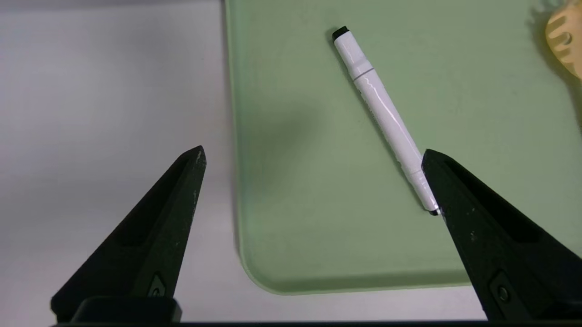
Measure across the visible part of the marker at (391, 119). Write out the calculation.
True span ≈ 1.7 cm
Edge pixels: (379, 127), (399, 115)
Apparent span = √((399 − 379)² + (127 − 115)²) = 23 px
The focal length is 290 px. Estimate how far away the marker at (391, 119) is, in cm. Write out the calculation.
Distance from the camera = focal length × true span / apparent span = 290 × 1.7 / 23 = 21.4 cm
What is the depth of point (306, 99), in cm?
22.4
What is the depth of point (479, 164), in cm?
22.5
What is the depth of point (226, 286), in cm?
23.1
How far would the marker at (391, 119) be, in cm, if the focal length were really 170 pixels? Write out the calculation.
Distance from the camera = focal length × true span / apparent span = 170 × 1.7 / 23 = 12.6 cm
